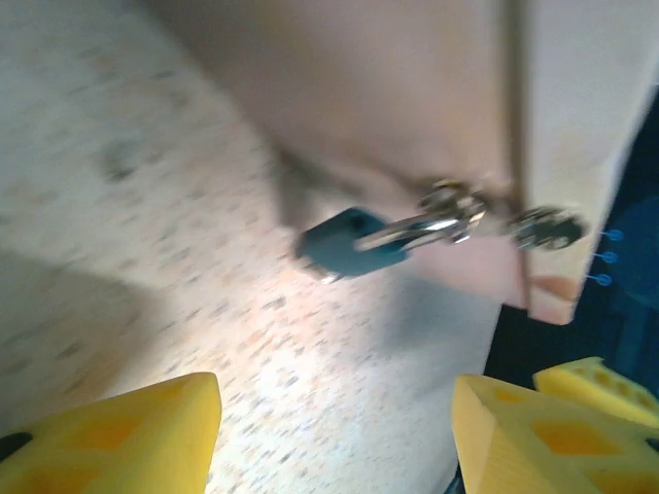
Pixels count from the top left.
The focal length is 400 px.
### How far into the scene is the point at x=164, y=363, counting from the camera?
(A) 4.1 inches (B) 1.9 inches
(A)

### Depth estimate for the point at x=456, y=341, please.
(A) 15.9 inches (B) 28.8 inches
(A)

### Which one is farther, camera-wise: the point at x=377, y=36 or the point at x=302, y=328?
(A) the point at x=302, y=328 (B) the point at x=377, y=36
(A)

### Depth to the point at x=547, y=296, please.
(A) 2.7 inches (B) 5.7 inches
(B)

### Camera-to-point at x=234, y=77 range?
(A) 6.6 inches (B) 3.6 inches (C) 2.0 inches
(B)

